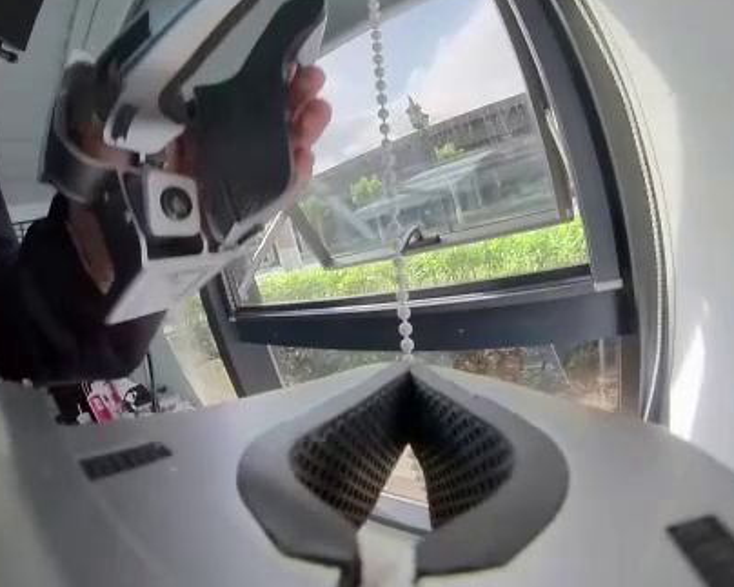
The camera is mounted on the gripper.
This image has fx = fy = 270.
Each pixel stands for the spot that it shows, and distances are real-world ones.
* **point <411, 388> / point <435, 342> distance:** 330 millimeters
* **distance camera to point <435, 342>:** 421 millimeters
* **point <656, 258> vs point <411, 388> depth delta:** 82 millimeters
* **point <538, 6> depth (from camera):** 167 millimeters
* **camera depth of point <593, 11>:** 122 millimeters
* **point <406, 217> distance to camera:** 734 millimeters
